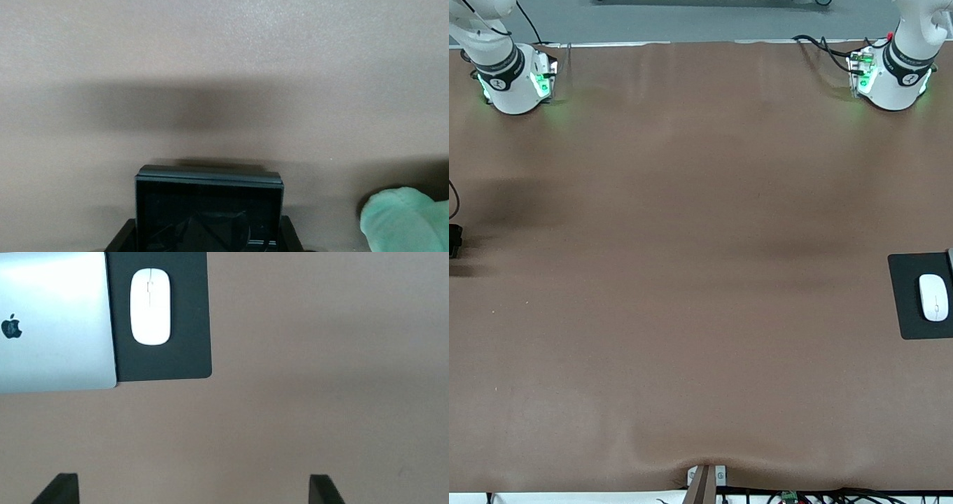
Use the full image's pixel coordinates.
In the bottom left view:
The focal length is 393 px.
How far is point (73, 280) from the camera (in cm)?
57.2
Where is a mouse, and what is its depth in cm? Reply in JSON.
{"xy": [150, 304], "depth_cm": 57.7}
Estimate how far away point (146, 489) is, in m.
0.637
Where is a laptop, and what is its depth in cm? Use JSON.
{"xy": [8, 320], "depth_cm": 58.1}
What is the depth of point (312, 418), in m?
0.621
